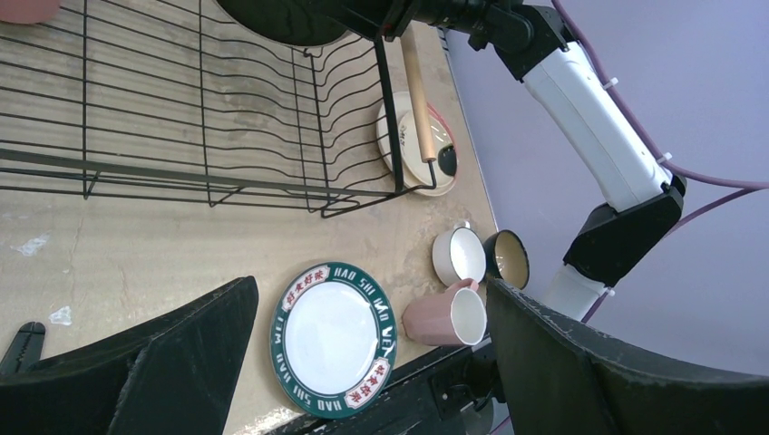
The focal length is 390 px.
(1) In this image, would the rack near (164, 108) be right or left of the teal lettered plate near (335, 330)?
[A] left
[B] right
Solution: [A] left
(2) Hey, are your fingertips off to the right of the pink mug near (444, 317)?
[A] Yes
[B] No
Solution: [B] No
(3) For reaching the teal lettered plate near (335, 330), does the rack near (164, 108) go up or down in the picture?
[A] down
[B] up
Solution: [A] down
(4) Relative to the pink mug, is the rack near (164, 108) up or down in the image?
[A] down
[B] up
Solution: [B] up
